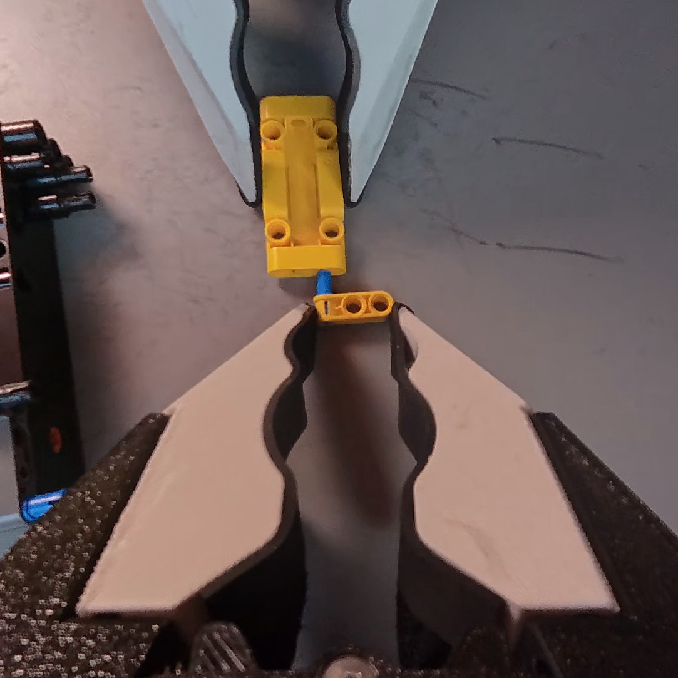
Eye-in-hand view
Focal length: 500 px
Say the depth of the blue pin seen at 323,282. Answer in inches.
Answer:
6.0 inches
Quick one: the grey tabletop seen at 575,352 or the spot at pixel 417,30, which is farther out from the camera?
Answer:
the grey tabletop seen at 575,352
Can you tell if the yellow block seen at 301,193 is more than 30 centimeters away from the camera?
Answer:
no
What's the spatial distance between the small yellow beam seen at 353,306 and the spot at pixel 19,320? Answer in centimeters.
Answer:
8.7 centimeters
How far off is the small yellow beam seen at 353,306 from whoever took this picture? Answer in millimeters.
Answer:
154 millimeters
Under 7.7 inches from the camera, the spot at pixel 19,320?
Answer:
yes
